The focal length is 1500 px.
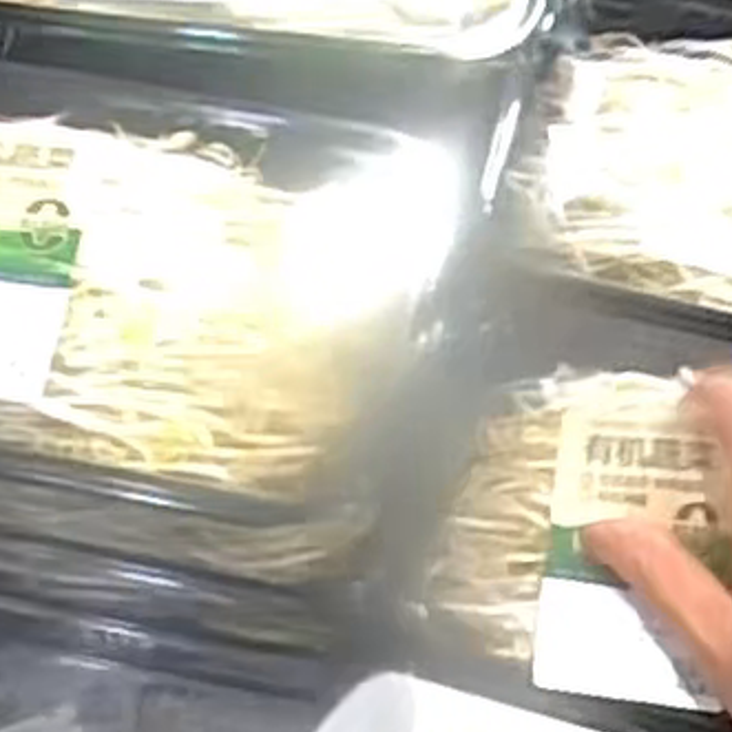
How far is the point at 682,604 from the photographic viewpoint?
43.5 cm

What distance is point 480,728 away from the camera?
0.239 m

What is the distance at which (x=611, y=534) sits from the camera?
44.7 centimetres

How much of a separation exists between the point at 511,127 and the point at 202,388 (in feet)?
0.495

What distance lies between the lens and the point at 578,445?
0.460 m

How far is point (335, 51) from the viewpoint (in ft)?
1.526

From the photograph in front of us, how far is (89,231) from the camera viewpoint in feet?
1.391

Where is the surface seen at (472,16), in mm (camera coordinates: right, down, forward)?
(33, -107, 476)

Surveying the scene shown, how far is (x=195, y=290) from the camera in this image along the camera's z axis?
0.423 meters

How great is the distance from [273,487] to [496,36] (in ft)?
0.543

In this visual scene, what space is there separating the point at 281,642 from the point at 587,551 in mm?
128

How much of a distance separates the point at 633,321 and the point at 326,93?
0.403ft

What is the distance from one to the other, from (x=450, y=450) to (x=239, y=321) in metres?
0.090

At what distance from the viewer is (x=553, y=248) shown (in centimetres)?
49.8

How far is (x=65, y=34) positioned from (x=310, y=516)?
16.3cm

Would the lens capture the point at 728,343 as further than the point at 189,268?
Yes

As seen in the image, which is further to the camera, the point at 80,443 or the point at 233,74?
the point at 233,74

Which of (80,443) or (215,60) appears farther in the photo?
(215,60)

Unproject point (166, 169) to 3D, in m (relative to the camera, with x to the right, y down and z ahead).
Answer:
(-0.057, -0.056, 0.439)

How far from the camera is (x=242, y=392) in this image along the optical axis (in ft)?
1.364

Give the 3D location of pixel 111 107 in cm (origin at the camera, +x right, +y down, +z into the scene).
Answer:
(-7.5, -7.6, 45.7)
